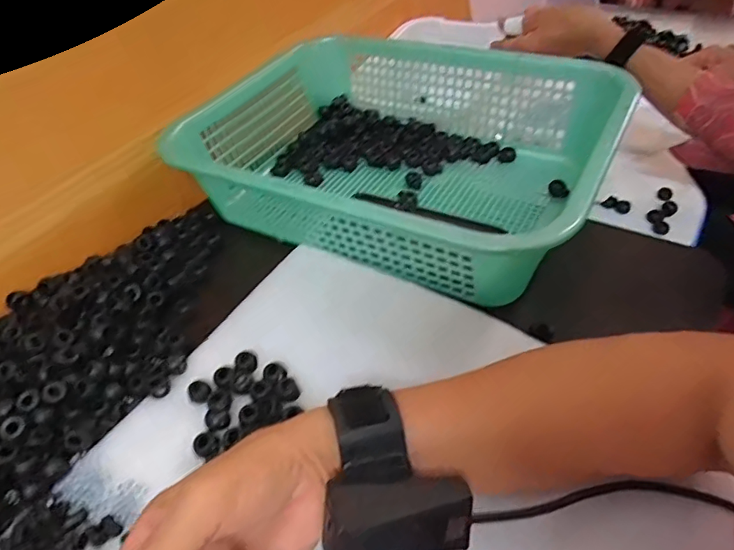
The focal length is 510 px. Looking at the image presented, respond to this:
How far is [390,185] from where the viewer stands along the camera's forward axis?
0.547 m

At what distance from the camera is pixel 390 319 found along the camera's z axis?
0.402 metres

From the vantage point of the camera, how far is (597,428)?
0.265m

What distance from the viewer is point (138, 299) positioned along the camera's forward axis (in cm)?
45.5

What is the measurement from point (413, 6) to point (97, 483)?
0.847 meters

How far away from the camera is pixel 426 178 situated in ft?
1.822

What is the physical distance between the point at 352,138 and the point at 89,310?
0.339 meters

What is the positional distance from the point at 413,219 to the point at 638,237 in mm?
244

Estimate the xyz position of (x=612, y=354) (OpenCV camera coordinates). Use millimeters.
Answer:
(133, 43, 275)

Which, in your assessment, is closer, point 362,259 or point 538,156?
point 362,259

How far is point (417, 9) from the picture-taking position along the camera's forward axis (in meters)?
0.877

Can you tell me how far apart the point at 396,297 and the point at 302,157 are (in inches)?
10.53

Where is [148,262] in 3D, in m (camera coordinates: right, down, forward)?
(-0.205, -0.012, 0.477)

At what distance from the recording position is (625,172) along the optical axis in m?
0.697

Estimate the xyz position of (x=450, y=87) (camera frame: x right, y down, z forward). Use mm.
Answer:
(97, -217, 587)

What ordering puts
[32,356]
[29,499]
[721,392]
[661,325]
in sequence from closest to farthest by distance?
[721,392] < [29,499] < [32,356] < [661,325]

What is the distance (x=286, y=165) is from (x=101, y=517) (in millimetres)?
398

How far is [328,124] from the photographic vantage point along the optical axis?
62.6 cm

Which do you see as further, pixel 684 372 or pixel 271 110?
pixel 271 110

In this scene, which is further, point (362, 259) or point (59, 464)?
point (362, 259)

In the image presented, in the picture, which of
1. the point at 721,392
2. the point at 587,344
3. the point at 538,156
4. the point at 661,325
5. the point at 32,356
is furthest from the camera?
the point at 538,156

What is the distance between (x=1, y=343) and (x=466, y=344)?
0.361m

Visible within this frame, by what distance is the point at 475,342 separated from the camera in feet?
1.243
